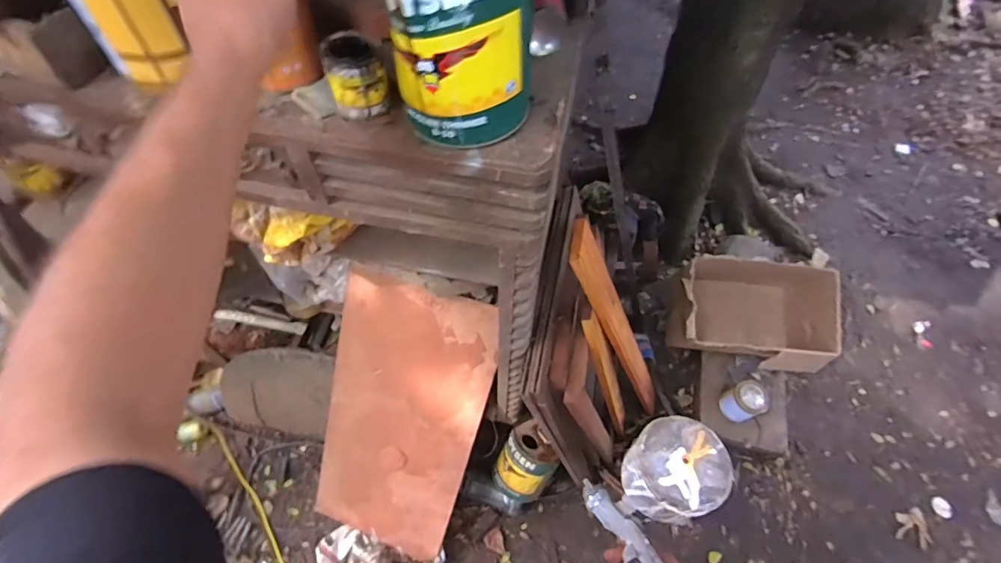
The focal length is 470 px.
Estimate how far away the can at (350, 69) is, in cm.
57.7
